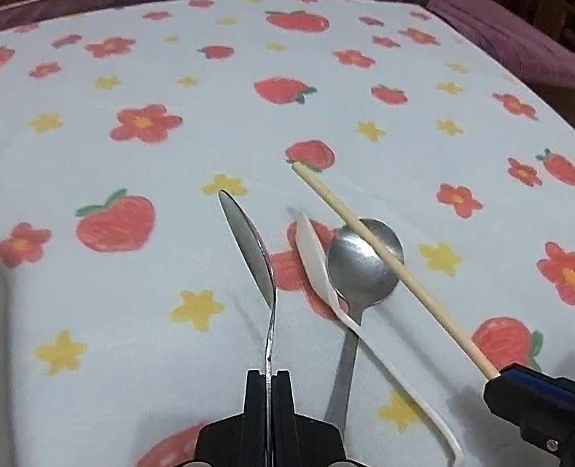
> Please compute the straight-line distance between the surface at (531, 172) and the surface at (567, 356). [m]
about 0.185 m
> Depth of the surface at (452, 154) minus depth of the surface at (567, 356)? [m]
about 0.122 m
> In this photo, does the surface at (163, 446) lie less than 0.092 m from the point the shot was taken from? Return a boolean.
false
> how far away is the surface at (531, 172) from the camera in this shot
[m]
about 0.352 m
> Which is closer to where the photo was taken from, the surface at (364, 406) or the surface at (544, 92)?
the surface at (364, 406)
> Range to the surface at (194, 68)? [m]
about 0.399 m
> The surface at (544, 92) from the surface at (364, 406), distance? [m]
about 0.997 m
